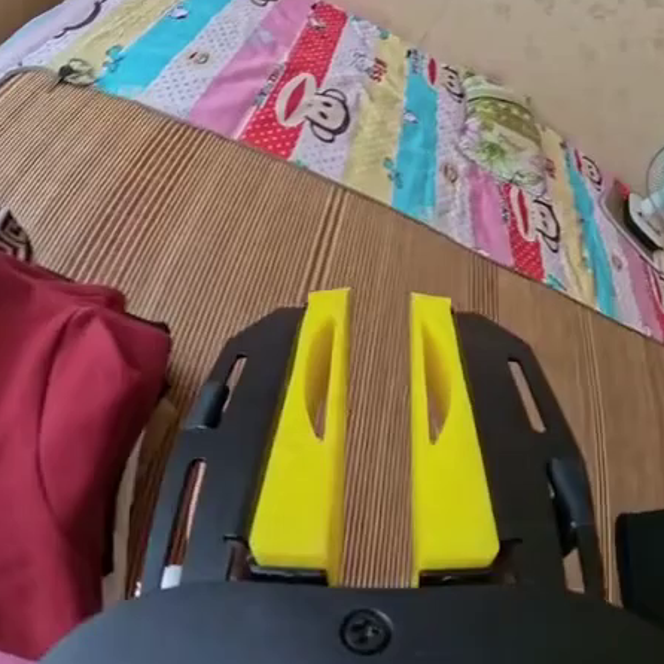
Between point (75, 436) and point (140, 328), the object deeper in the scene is point (140, 328).
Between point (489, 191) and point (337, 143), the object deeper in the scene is point (489, 191).
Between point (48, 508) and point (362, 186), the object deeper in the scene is point (362, 186).
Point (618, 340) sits 1074mm from the camera.
